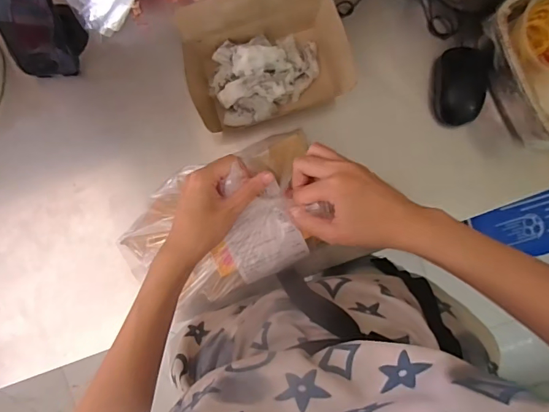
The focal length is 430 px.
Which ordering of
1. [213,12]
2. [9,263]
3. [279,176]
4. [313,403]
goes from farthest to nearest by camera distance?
[9,263]
[213,12]
[279,176]
[313,403]

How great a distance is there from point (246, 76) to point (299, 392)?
393 millimetres

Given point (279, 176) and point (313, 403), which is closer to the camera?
point (313, 403)

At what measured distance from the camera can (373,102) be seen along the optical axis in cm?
62.3

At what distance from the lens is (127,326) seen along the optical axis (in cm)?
37.6

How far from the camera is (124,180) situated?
0.58 meters

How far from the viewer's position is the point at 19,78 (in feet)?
1.90

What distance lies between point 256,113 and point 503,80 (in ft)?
1.00

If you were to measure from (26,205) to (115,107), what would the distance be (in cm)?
18.7

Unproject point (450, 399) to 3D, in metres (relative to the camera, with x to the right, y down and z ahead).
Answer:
(0.089, 0.100, 0.231)

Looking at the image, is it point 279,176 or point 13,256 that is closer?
point 279,176

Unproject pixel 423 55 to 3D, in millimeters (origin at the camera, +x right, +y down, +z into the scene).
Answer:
(201, -207, 618)

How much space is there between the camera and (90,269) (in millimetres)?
577

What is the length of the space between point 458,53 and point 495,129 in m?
0.12

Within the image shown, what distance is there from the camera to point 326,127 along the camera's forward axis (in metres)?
0.63

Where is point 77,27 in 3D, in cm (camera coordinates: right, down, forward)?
(-27.2, -24.4, 57.3)

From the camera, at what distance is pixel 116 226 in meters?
0.58

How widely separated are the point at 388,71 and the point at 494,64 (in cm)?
12.7

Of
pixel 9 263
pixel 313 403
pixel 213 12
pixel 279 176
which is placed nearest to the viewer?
pixel 313 403

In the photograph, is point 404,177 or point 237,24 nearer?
point 237,24

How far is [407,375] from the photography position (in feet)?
0.94

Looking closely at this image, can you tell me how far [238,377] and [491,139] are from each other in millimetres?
501

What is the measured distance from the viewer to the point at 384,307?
42.2 cm
